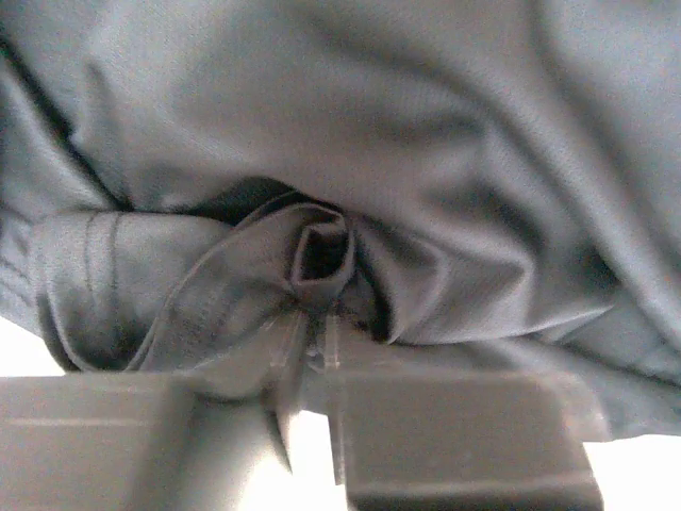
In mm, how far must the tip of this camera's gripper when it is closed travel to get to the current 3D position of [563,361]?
95

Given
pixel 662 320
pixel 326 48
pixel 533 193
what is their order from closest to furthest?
pixel 326 48 < pixel 533 193 < pixel 662 320

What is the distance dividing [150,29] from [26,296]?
0.098 metres

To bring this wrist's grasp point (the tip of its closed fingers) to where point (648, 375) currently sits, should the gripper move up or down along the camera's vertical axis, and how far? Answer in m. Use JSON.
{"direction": "down", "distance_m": 0.030}

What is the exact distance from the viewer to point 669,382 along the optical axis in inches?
6.52

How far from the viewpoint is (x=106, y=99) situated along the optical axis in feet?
0.344

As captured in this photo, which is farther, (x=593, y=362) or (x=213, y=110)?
(x=593, y=362)

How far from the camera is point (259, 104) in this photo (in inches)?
4.10

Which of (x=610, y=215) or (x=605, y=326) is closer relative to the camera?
(x=610, y=215)

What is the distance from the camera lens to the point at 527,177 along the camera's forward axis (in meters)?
0.119

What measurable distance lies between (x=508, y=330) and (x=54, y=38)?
15.6cm

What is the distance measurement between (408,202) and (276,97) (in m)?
0.045

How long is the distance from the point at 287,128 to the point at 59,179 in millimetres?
67

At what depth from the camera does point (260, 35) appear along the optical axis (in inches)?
3.78

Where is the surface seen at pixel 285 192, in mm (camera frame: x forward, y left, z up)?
(119, 13, 19)

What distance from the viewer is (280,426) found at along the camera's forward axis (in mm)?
104

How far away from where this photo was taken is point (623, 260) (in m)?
0.130

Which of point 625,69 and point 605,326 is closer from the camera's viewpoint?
point 625,69

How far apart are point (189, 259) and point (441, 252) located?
7.4 centimetres

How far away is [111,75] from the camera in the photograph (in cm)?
10.1

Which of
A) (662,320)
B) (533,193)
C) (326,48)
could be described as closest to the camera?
(326,48)

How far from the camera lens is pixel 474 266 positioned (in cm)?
13.1

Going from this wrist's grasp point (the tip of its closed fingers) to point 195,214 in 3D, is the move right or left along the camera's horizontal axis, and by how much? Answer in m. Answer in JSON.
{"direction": "left", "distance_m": 0.035}

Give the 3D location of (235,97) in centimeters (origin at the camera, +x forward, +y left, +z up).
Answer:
(10.3, 2.4, 4.0)

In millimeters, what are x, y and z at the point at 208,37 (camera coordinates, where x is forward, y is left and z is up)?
(95, 29, 51)

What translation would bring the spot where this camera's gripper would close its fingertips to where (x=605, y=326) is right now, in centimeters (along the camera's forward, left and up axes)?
(0.1, -10.5, -0.8)

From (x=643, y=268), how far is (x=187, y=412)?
145 millimetres
